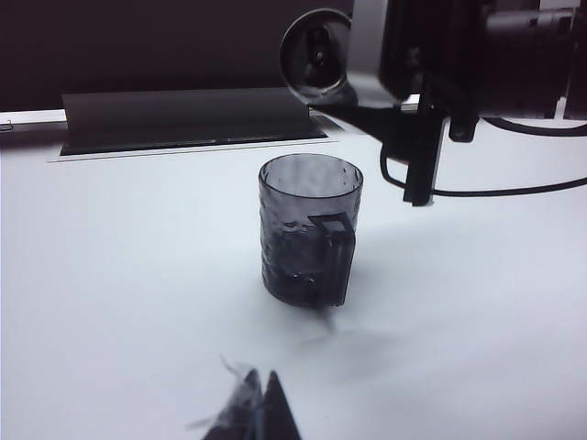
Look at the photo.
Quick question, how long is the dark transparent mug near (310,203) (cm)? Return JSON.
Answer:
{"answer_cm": 11.8}
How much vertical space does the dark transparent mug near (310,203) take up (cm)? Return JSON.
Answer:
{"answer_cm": 9.6}
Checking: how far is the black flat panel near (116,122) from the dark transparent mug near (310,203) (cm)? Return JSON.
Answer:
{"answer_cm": 45.3}
